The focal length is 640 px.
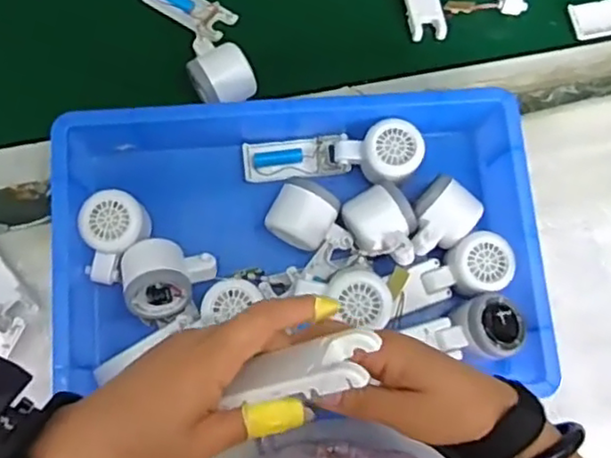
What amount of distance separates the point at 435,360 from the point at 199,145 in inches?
13.96

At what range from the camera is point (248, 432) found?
32.2 centimetres

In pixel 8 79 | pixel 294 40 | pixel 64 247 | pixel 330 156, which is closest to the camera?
pixel 64 247

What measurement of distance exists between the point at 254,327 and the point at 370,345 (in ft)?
0.196

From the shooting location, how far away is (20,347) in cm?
59.9

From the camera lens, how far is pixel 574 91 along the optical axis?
678 mm

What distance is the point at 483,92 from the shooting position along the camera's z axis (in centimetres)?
60.6

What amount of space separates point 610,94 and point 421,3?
0.736ft

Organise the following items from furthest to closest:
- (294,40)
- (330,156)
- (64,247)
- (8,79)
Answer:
(294,40) → (8,79) → (330,156) → (64,247)

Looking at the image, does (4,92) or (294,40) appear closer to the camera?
(4,92)

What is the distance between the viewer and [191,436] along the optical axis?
1.017ft

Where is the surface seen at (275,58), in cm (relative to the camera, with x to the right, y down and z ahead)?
(-3.9, -22.6, 84.2)

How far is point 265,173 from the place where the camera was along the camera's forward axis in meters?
0.639

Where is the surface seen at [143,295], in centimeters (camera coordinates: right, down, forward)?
(-14.4, 5.9, 56.9)

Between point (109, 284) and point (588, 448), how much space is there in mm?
490

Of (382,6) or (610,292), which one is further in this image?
(382,6)

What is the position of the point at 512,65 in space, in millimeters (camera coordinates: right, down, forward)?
(225, -178, 692)

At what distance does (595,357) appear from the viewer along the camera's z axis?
64.7cm

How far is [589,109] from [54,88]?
0.611 meters

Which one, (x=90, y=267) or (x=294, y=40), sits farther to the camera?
(x=294, y=40)

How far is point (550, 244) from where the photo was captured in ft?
2.192

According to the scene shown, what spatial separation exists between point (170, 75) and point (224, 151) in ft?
0.729

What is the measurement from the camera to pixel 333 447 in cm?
53.5
